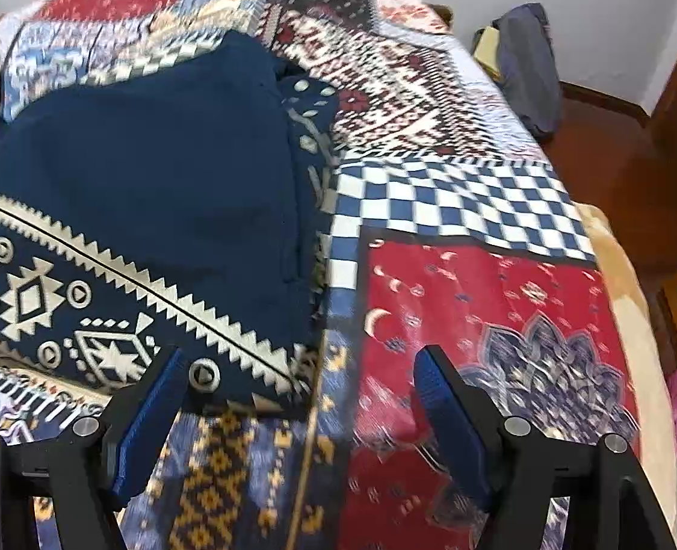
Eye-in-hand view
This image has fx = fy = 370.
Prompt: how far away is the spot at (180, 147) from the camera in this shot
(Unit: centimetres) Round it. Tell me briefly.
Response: Roughly 16cm.

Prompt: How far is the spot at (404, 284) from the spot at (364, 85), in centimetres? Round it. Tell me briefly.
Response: About 24cm.

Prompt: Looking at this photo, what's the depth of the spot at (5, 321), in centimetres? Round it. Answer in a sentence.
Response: Its depth is about 12cm.

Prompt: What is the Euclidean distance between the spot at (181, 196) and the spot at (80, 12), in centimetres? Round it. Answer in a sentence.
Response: I get 49cm.

